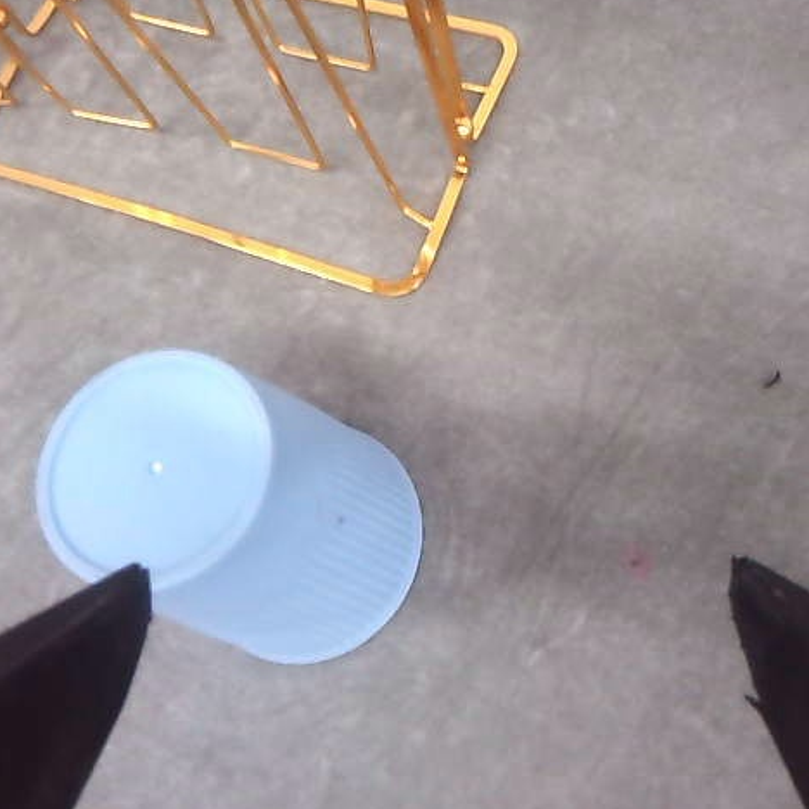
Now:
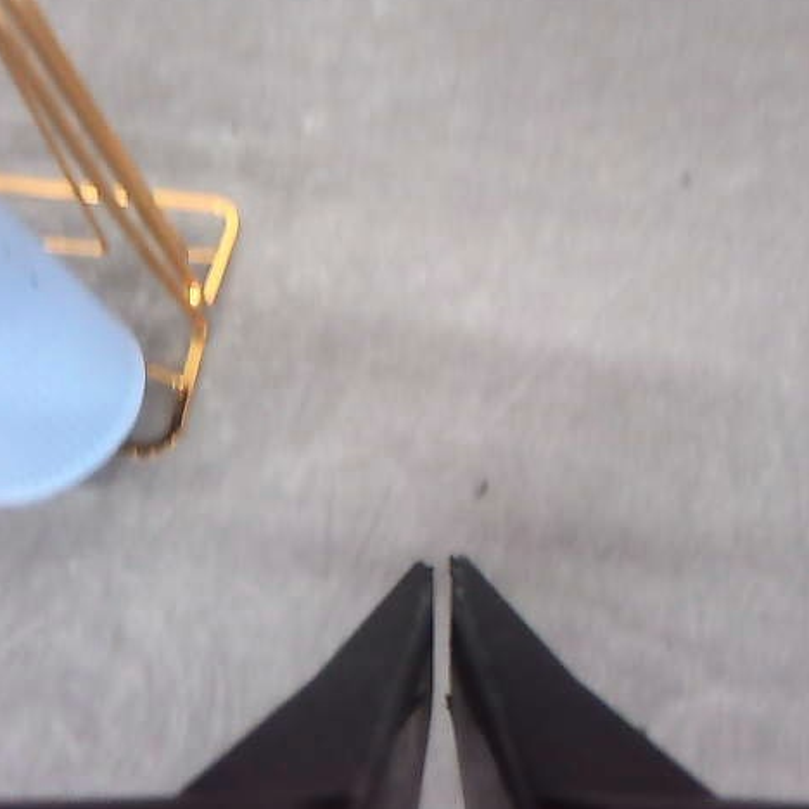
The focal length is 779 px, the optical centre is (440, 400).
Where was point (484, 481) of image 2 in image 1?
[777, 370]
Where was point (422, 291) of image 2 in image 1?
[727, 142]
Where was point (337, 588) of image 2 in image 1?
[589, 459]
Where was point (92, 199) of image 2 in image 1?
[372, 8]
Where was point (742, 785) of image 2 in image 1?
out of view
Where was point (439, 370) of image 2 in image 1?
[737, 237]
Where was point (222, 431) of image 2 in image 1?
[479, 272]
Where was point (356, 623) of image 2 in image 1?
[607, 500]
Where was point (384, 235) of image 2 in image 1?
[688, 72]
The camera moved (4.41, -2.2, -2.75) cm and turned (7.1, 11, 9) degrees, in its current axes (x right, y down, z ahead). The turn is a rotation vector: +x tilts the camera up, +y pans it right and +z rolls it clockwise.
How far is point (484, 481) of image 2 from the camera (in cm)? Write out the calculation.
Same point in image 1: (777, 370)
Lens distortion: small
With the camera's turn undone = (777, 370) rotated by (-7.1, -11, -9) degrees = (611, 428)
Shift in x = 611 - 484 = 127 px
Pixels from centre = 611 - 440 = 171 px
Depth = (focal length * move right - pixels from centre * move ahead) / shift = (779 * 4.41 - 171 * (-2.75)) / 127 = (3435.39 - (-470.25)) / 127 = 3905.64 / 127 = 30.8 cm
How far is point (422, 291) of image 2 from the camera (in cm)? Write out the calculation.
Same point in image 1: (727, 142)
Lens distortion: small
With the camera's turn undone = (727, 142) rotated by (-7.1, -11, -9) degrees = (528, 227)
Shift in x = 528 - 422 = 106 px
Pixels from centre = 528 - 440 = 88 px
Depth = (focal length * move right - pixels from centre * move ahead) / shift = (779 * 4.41 - 88 * (-2.75)) / 106 = (3435.39 - (-242)) / 106 = 3677.39 / 106 = 34.7 cm
